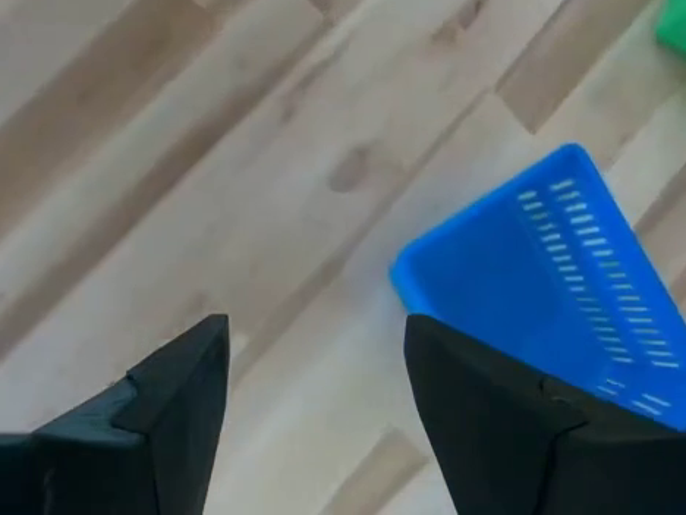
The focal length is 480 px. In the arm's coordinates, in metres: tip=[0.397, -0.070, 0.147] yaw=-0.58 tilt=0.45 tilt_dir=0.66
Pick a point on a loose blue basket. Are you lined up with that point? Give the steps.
Loose blue basket: pixel (572, 282)
Spot straight below the gripper: (258, 309)
Offset right in the picture: about 0.187 m
Offset up in the picture: about 0.015 m
Picture right, in the arm's axes = (cos(yaw), sin(yaw)) = (cos(-0.58), sin(-0.58)) = (0.836, -0.548)
Picture up, in the arm's axes = (-sin(yaw), cos(yaw)) = (0.548, 0.836)
Move = offset right * picture right + offset up * picture up = 0.187 * (0.836, -0.548) + 0.015 * (0.548, 0.836) = (0.165, -0.090) m
New position = tip + move = (0.397, -0.070) + (0.165, -0.090) = (0.562, -0.160) m
Length of the move = sqrt(0.165^2 + (-0.090)^2) = 0.188 m
Lined up (within 0.02 m)? 0.188 >= 0.02, so no
